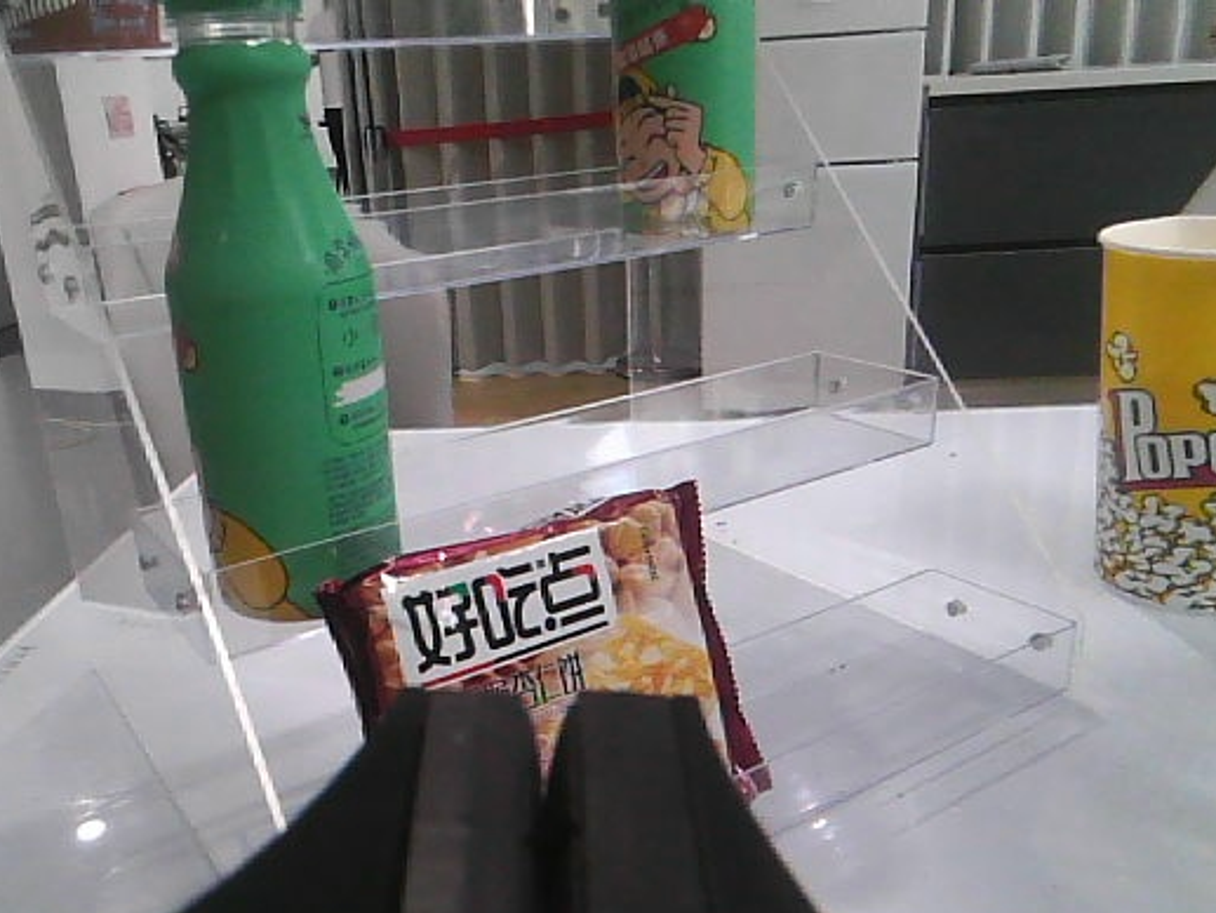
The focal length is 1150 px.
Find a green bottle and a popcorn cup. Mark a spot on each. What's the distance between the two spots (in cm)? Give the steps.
Green bottle: at (278, 354), depth: about 35.7 cm
Popcorn cup: at (1196, 412), depth: about 53.2 cm
Difference across the image: about 37.9 cm
Depth difference = 53.2 - 35.7 = 17.5 cm
Distance = sqrt(difference across the image^2 + depth difference^2) = sqrt(37.9^2 + 17.5^2) = 41.7 cm
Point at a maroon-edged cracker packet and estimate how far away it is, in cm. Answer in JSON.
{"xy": [560, 622], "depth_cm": 37.9}
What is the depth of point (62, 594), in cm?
67.7
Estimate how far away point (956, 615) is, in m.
0.584
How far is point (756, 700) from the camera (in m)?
0.517
